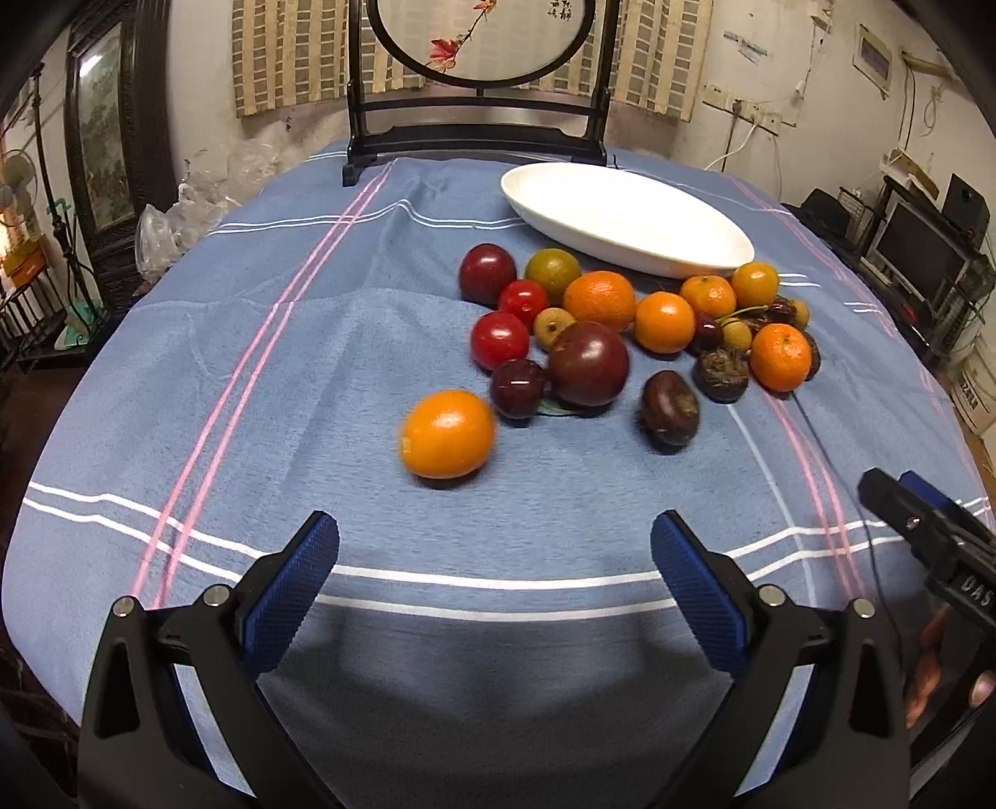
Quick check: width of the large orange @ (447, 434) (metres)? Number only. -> 0.036
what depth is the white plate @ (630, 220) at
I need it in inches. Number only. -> 13.5
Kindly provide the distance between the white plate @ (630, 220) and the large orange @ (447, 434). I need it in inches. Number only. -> 13.0
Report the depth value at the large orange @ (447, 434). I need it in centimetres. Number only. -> 13.7
